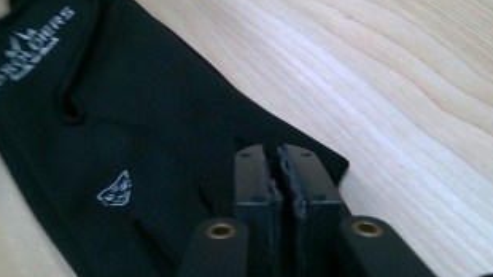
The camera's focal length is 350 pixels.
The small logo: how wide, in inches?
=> roughly 0.6 inches
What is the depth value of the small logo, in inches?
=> About 6.6 inches.
